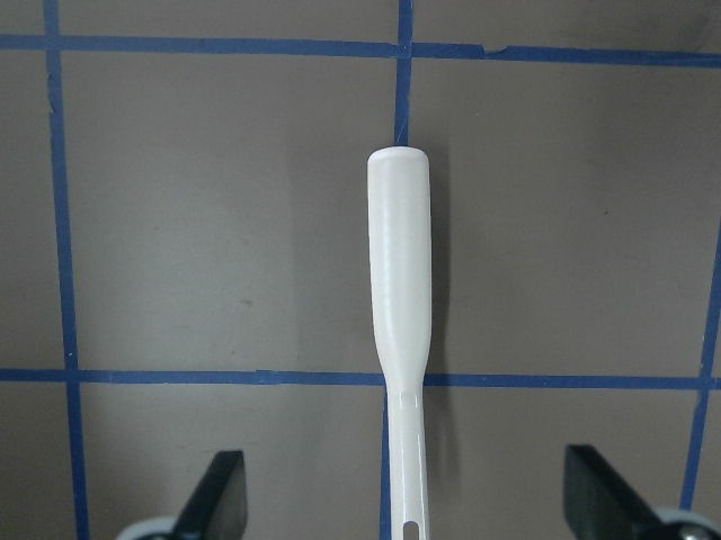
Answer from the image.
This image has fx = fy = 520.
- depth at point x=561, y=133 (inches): 15
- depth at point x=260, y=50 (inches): 14
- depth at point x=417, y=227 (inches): 13
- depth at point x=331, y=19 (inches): 14
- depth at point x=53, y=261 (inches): 15
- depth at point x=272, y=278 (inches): 15
